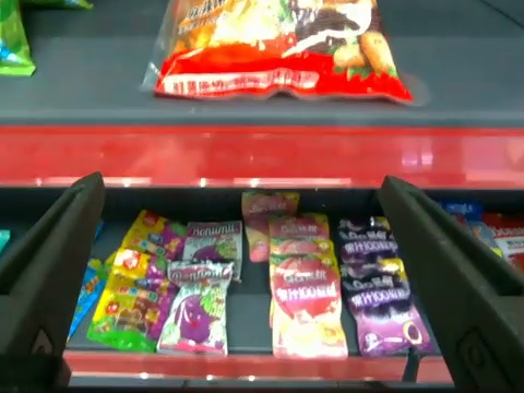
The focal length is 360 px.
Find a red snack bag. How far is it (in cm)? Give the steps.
Position in the image: (284, 49)
Edges: (160, 46), (389, 51)
Apparent span = √((389 - 160)² + (51 - 46)²) = 229 px
Physical span ≈ 15.9 cm
Depth = focal length · physical span / apparent span = 360 · 15.9 / 229 = 25.0 cm
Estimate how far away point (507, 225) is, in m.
0.686
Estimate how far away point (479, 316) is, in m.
0.079
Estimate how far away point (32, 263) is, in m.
0.085
